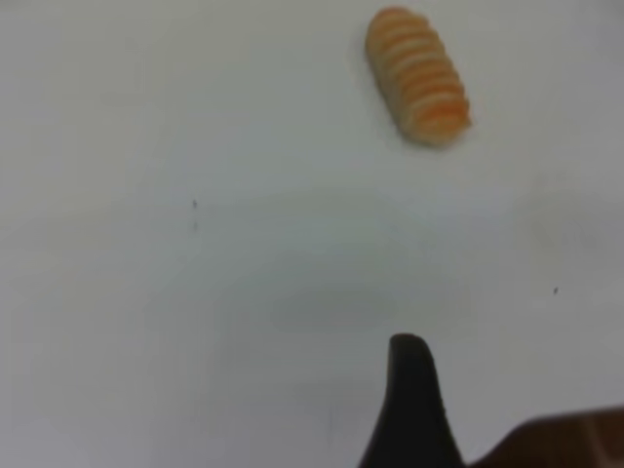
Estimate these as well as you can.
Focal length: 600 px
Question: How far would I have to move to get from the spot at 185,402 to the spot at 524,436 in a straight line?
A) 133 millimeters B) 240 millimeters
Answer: B) 240 millimeters

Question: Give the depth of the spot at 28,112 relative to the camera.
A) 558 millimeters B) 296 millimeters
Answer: A) 558 millimeters

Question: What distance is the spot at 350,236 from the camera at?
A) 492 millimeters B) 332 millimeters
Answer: A) 492 millimeters

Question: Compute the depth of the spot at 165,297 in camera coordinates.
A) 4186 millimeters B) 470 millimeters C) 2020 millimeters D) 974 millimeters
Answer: B) 470 millimeters

